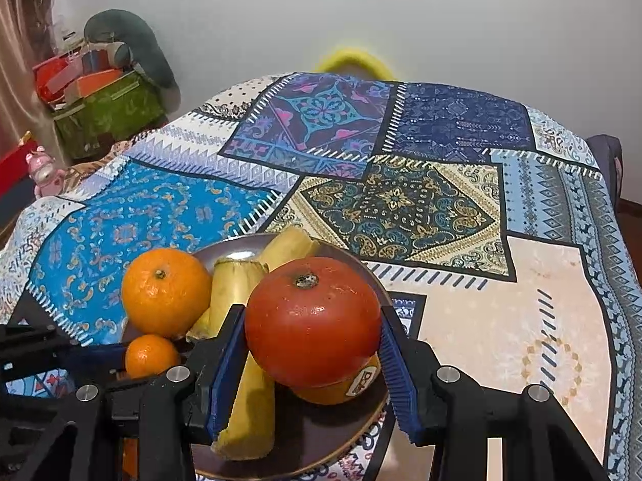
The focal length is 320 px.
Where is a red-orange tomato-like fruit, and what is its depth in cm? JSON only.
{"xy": [312, 315], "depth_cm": 9.4}
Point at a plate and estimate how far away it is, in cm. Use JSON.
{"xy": [312, 435], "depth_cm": 14.8}
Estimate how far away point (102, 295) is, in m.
0.245
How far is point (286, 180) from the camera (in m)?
0.383
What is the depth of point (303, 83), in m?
0.494
